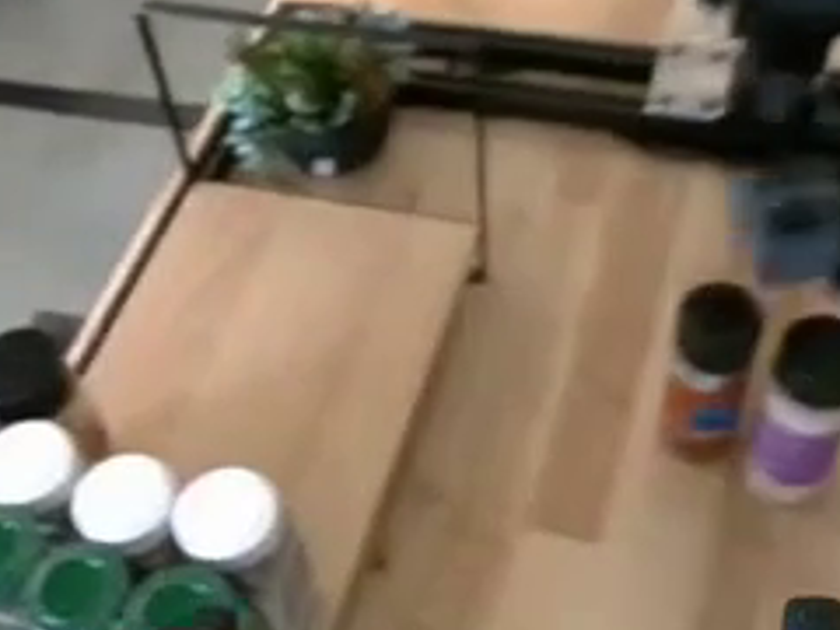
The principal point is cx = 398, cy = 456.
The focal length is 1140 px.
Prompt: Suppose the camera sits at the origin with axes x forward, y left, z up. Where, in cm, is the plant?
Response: (74.0, 5.9, 23.8)

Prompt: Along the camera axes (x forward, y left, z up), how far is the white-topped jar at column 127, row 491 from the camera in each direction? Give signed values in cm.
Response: (49.0, 11.6, -1.6)

